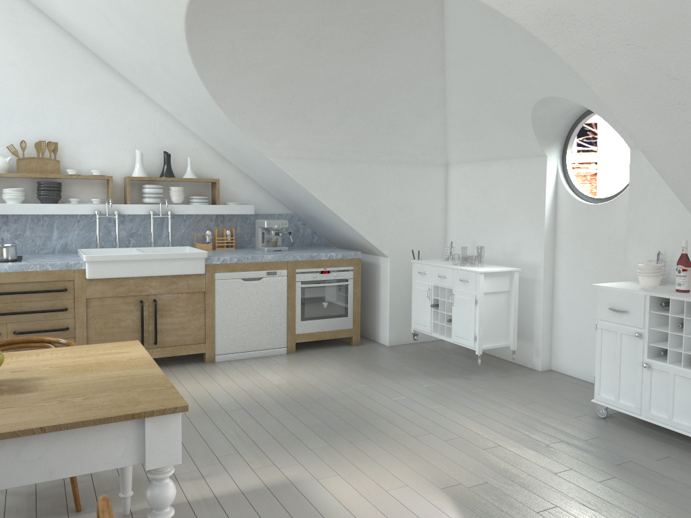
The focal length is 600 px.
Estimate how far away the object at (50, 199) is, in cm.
547.5
